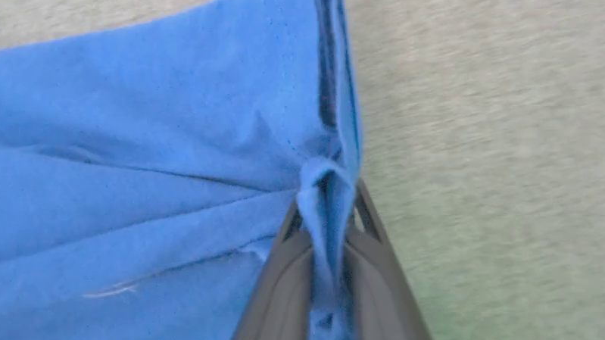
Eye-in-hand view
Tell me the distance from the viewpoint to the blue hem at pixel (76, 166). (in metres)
It's 0.118 metres away.
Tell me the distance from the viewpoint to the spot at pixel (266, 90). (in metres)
It's 0.112 metres away.
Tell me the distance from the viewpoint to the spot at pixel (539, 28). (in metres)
It's 0.110 metres away.
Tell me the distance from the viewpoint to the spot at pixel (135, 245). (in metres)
It's 0.111 metres away.
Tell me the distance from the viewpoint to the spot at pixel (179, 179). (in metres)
It's 0.114 metres away.
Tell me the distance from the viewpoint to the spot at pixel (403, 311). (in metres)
It's 0.064 metres away.
